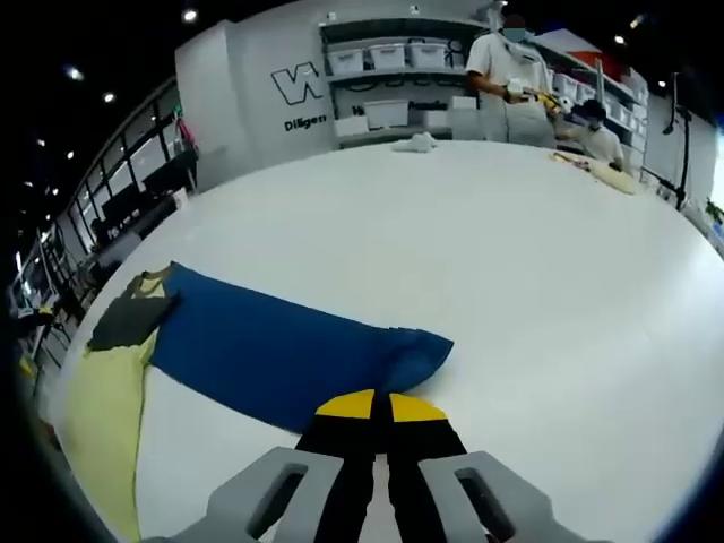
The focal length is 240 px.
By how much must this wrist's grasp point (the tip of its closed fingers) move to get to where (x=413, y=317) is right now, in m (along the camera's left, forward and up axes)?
(-0.020, 0.066, 0.027)

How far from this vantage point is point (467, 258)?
0.793ft

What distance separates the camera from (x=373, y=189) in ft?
1.41

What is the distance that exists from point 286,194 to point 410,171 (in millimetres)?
289

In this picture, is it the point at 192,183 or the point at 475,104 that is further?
the point at 192,183

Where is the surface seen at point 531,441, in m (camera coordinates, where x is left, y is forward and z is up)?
(-0.098, 0.101, -0.099)

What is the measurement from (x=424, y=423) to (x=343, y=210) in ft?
1.14

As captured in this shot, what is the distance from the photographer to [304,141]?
215.2 centimetres

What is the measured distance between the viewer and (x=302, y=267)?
0.878 ft

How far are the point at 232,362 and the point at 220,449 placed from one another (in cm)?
8.0

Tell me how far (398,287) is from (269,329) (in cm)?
12.5

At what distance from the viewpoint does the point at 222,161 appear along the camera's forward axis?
1.71m

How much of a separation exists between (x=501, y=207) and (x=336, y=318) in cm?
30.2

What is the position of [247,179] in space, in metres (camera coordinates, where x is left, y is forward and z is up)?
(0.519, 0.806, 0.421)

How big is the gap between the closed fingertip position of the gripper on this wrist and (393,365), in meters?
0.02

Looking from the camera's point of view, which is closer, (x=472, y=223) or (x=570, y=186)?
(x=472, y=223)

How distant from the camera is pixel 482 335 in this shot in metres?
0.17

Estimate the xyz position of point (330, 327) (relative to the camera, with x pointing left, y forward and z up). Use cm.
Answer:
(3.7, 19.3, -3.7)

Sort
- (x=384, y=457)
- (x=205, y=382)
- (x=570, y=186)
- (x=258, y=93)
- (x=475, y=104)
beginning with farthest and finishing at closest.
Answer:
1. (x=258, y=93)
2. (x=475, y=104)
3. (x=570, y=186)
4. (x=205, y=382)
5. (x=384, y=457)

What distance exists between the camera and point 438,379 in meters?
0.15

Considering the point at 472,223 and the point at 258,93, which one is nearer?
the point at 472,223

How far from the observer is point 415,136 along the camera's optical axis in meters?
0.67

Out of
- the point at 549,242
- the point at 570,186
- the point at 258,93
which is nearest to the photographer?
the point at 549,242

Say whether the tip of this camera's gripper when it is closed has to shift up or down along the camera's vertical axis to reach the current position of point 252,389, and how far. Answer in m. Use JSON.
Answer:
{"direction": "down", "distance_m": 0.027}

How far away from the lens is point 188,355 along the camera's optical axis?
0.597 feet

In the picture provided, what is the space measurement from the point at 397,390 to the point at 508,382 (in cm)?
7.9

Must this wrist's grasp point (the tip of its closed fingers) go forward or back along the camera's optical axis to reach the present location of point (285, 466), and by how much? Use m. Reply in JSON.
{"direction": "back", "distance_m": 0.078}
